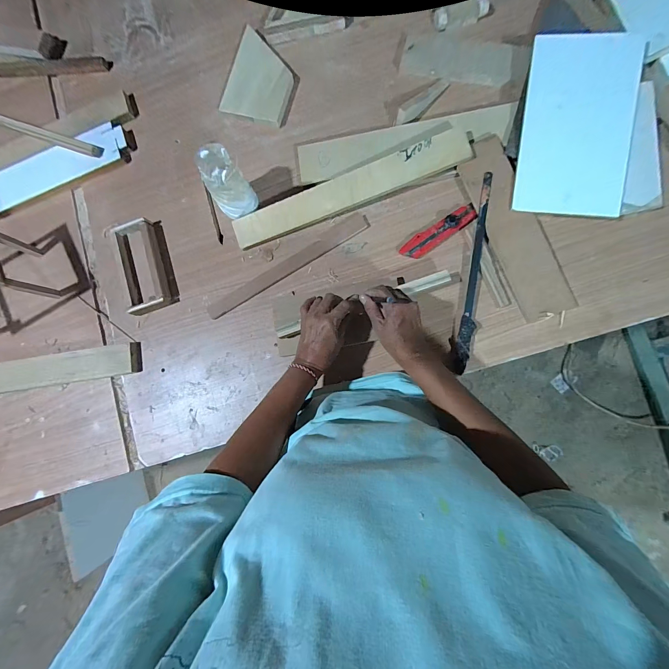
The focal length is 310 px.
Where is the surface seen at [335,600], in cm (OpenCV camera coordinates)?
(0.1, 15.2, 17.2)

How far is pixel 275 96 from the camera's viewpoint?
563mm

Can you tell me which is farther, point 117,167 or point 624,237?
point 117,167

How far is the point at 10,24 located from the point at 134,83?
32.0cm

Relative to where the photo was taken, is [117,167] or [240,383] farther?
[117,167]

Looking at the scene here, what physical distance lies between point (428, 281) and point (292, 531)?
0.39 meters

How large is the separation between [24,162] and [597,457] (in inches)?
71.70

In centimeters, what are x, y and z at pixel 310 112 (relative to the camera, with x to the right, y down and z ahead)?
(-4.5, -40.1, 58.0)

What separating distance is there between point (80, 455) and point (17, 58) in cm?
80.1

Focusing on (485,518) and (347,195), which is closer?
(485,518)

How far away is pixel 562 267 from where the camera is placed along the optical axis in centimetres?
49.6

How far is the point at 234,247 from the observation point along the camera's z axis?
0.56m

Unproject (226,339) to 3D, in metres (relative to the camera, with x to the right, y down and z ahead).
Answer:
(-0.188, 0.010, 0.533)

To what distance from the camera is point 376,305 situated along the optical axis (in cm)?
43.7

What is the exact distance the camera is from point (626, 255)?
1.609 feet

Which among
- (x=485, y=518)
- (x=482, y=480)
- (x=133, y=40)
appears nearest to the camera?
(x=485, y=518)

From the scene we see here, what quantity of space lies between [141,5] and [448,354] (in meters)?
0.90

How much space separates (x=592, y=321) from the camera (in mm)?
484

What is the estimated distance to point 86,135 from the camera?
58.4cm

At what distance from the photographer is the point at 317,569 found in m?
0.18

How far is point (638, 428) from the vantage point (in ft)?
3.64

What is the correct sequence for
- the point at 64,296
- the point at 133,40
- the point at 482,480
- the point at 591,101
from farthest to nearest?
1. the point at 133,40
2. the point at 64,296
3. the point at 591,101
4. the point at 482,480

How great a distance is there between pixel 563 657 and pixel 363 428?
7.50 inches
